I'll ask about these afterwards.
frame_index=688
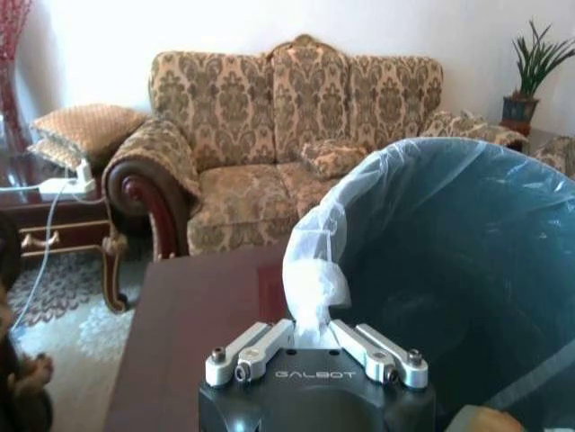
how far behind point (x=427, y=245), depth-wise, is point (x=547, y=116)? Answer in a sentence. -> I'd say 267.0 cm.
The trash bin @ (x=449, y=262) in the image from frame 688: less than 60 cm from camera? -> Yes
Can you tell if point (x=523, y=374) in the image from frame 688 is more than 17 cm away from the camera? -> Yes
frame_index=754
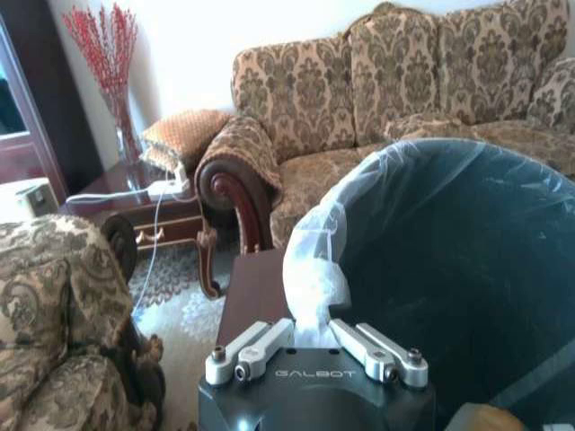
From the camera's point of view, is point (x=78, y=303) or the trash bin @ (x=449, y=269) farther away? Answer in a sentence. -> I'd go with point (x=78, y=303).
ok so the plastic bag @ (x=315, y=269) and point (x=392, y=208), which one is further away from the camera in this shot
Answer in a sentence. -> Point (x=392, y=208), it's more distant.
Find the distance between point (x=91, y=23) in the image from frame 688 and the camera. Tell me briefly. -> Depth: 182.7 cm.
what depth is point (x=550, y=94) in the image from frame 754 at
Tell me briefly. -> Looks like 171.9 cm.
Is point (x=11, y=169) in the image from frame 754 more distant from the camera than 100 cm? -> Yes
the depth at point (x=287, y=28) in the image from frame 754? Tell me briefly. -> Maybe 202.2 cm.
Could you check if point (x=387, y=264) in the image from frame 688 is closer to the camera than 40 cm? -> Yes
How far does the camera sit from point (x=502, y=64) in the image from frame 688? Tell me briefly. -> Estimated at 265.9 cm.
